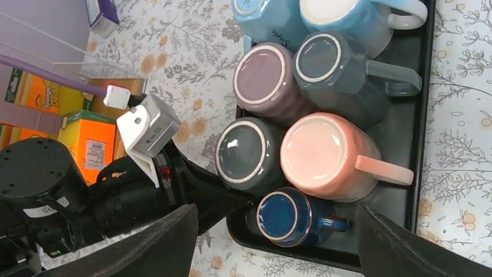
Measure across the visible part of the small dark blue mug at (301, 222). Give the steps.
True size ≈ 8.8 cm
Edges: (258, 206), (330, 233)
Size in the image = √((330 − 258)² + (233 − 206)²) = 77 px
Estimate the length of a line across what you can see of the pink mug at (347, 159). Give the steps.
True size ≈ 8.1 cm
Edges: (320, 197), (366, 134)
Size in the image = √((366 − 320)² + (197 − 134)²) = 78 px
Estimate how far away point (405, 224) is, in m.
0.363
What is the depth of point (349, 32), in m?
0.355
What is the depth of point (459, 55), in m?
0.363
